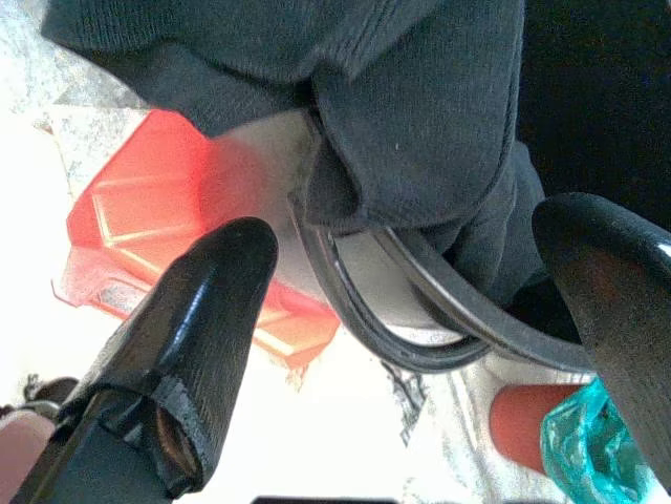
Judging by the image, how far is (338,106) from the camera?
0.100m

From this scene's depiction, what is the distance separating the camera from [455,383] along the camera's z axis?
1.023 metres

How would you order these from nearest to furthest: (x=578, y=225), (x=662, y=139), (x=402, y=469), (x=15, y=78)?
(x=578, y=225) < (x=662, y=139) < (x=15, y=78) < (x=402, y=469)

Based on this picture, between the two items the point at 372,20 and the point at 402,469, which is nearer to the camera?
the point at 372,20

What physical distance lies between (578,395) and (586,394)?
16 mm

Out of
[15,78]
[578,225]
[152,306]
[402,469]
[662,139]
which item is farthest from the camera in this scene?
[402,469]

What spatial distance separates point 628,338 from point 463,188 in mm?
55

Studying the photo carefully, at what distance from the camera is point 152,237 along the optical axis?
0.358 meters

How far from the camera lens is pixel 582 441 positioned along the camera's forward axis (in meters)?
0.857

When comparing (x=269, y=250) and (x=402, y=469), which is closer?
(x=269, y=250)

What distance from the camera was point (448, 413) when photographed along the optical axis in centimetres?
99.9

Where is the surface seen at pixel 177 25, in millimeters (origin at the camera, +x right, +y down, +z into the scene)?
(-35, -49, 93)

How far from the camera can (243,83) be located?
0.330ft

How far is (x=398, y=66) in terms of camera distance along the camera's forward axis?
10.2 cm

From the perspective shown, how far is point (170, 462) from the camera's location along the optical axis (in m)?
0.062

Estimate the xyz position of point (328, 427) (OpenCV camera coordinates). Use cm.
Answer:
(-1.5, 35.9, 84.2)

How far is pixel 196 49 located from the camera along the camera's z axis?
0.096 metres

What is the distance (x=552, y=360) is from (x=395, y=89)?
11.2 centimetres

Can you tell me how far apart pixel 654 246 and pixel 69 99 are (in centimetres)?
87.3

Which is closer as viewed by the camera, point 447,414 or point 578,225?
point 578,225

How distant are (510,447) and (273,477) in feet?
1.894

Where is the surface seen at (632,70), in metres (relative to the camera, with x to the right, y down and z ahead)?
(0.216, -0.129, 0.307)

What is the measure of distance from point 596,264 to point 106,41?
0.364 ft
